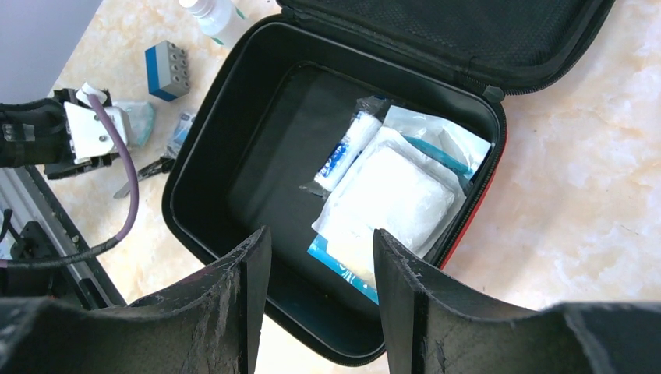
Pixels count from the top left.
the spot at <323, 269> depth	34.2 cm
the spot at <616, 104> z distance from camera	27.4 cm
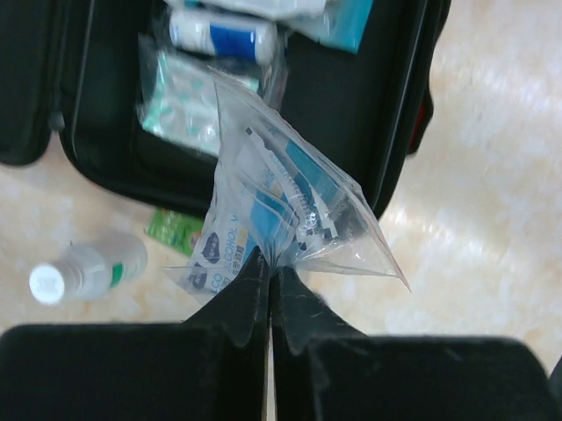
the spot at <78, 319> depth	36.7 cm
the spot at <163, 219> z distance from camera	32.4 cm
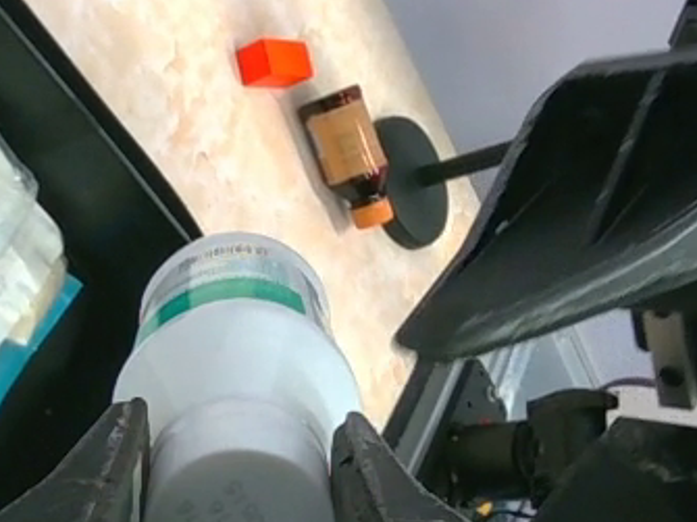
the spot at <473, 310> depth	15.9 cm
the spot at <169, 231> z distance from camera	41.0 cm
